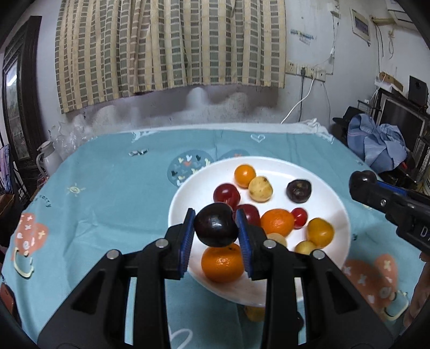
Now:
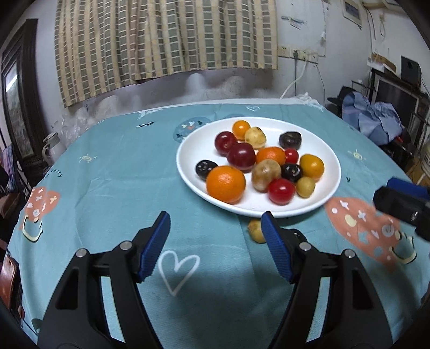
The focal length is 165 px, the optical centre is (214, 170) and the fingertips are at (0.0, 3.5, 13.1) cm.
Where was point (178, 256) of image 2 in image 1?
[171, 328]
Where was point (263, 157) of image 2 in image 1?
[268, 225]
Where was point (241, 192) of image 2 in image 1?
[240, 275]
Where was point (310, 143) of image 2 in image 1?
[320, 193]
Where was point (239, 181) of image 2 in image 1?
[239, 265]
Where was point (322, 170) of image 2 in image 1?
[331, 239]
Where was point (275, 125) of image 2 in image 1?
[283, 169]
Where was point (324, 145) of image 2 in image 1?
[335, 198]
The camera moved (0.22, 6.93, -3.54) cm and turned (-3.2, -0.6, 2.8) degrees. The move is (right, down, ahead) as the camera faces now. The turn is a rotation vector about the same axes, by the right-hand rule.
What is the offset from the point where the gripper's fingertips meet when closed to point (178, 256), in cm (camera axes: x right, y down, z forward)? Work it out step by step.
Same point in image 1: (171, 328)
Lens distortion: too large to triangulate
Depth by eye ≈ 15.0 cm
Right of the camera ≈ -3.7 cm
Down from the camera ≈ 8.9 cm
Offset = (right, down, depth) - fingertips = (-3.7, 8.9, 15.0) - (0.0, 3.5, 13.1) = (-3.7, 5.4, 1.9) cm
If I closed now, would that point be between the fingertips? no
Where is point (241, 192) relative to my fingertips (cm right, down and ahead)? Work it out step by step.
Same point in image 1: (240, 275)
Lens distortion: too large to triangulate
Depth by eye ≈ 18.0 cm
Right of the camera = (x - centre x) · depth / focal length = (241 - 214) · 18.0 / 165 = 2.9 cm
Down from the camera = (y - centre y) · depth / focal length = (192 - 170) · 18.0 / 165 = 2.4 cm
Offset = (right, down, depth) - fingertips = (2.9, 2.4, 18.0) - (0.0, 3.5, 13.1) = (2.9, -1.1, 4.9) cm
If I closed now, would that point be between the fingertips? no
